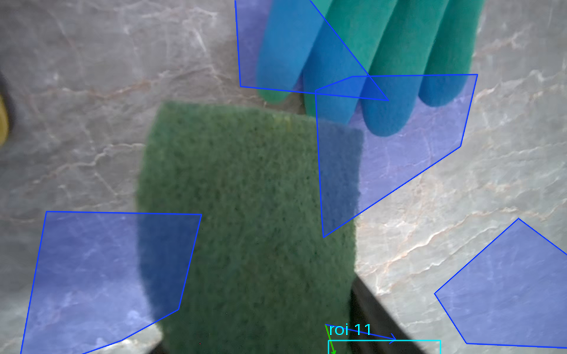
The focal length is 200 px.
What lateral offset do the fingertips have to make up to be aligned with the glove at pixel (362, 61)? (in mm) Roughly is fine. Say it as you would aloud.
Right by thirty millimetres.
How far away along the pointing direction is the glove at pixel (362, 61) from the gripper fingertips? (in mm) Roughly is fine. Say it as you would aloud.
Twenty-six millimetres.
